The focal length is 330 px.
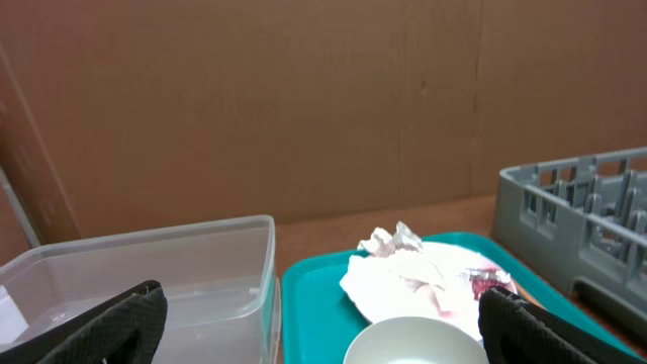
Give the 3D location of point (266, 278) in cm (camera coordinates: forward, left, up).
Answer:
(29.9, 5.4, -8.6)

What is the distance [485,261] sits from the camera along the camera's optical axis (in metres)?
0.417

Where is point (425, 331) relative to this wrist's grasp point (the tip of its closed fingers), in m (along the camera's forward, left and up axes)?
(0.205, -0.093, -0.102)

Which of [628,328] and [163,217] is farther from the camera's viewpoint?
[163,217]

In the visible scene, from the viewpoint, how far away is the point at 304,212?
65.0cm

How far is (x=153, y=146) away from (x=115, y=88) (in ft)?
0.365

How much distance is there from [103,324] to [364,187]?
22.92 inches

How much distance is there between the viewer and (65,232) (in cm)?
65.0

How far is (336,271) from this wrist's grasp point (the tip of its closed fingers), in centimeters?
38.7

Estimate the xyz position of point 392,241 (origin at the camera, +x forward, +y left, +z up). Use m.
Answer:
(0.411, -0.083, -0.072)

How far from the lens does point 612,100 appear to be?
0.613 meters

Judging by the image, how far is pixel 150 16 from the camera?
513 millimetres

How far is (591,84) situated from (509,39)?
189 millimetres

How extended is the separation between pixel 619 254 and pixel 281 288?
374 mm

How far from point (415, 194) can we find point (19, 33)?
723mm

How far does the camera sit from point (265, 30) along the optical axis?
0.528 meters

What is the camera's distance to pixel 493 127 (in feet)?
2.011

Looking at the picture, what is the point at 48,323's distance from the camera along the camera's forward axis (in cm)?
41.2

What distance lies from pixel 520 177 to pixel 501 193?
0.044m

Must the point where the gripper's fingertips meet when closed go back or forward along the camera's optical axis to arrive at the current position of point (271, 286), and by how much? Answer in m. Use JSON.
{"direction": "forward", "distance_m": 0.237}

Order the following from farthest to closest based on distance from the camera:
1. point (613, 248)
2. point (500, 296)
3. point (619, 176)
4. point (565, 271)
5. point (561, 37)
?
1. point (561, 37)
2. point (619, 176)
3. point (565, 271)
4. point (613, 248)
5. point (500, 296)

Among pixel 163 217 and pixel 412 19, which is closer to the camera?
pixel 412 19

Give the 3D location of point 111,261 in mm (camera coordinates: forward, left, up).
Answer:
(422, 277, -101)

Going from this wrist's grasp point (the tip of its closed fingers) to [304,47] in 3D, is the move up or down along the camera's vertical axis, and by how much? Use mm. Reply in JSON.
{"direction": "up", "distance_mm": 259}

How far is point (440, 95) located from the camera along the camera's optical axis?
22.99 inches

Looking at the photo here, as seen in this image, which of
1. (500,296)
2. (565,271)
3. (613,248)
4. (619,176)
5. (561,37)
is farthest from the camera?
(561,37)
